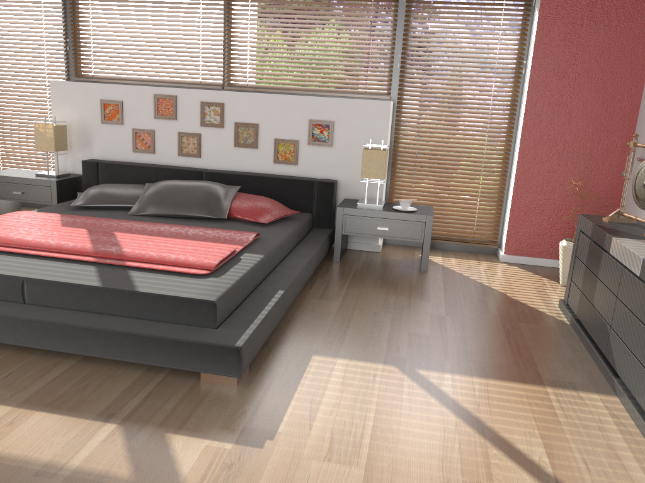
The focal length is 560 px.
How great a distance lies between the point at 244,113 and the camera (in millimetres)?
4515

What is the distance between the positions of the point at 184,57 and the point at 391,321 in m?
3.11

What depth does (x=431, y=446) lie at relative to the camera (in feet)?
6.52

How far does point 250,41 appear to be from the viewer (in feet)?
15.2

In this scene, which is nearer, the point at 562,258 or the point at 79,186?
the point at 562,258

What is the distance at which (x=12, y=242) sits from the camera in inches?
115

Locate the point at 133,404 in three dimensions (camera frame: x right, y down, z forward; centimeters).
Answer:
(-72, 63, 214)

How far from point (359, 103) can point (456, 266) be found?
57.7 inches

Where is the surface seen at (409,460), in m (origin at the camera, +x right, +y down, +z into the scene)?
(0.30, 0.75, 1.90)

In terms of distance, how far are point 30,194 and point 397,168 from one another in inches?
118

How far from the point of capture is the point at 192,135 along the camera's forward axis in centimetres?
462

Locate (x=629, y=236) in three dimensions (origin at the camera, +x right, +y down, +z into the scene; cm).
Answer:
(154, -3, 280)

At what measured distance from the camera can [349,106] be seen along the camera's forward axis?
4.35 metres

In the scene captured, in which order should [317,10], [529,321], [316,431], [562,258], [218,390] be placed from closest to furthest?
[316,431]
[218,390]
[529,321]
[562,258]
[317,10]

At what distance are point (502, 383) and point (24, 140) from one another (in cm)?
481

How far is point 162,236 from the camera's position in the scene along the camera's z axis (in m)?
3.29

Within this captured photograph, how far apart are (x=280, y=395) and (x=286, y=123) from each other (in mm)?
2710

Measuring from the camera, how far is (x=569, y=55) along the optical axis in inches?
161

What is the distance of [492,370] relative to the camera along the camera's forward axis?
261cm

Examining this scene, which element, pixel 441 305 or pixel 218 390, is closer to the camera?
pixel 218 390

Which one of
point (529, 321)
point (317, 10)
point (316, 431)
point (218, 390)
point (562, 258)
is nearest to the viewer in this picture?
point (316, 431)

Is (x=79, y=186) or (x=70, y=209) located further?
(x=79, y=186)

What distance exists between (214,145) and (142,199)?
2.93ft
